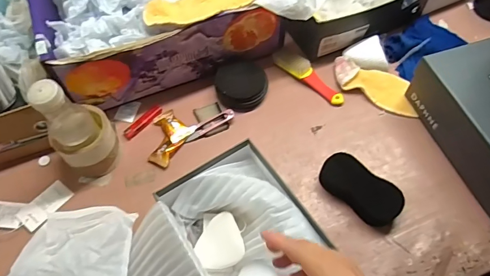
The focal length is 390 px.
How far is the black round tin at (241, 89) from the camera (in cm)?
70.2
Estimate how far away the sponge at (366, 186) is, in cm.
59.6
